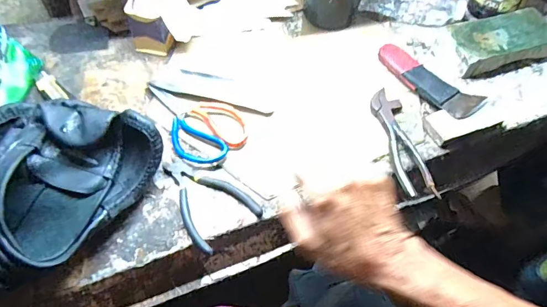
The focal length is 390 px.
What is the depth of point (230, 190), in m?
0.493
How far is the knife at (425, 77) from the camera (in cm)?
61.7
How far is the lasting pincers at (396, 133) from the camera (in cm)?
55.2
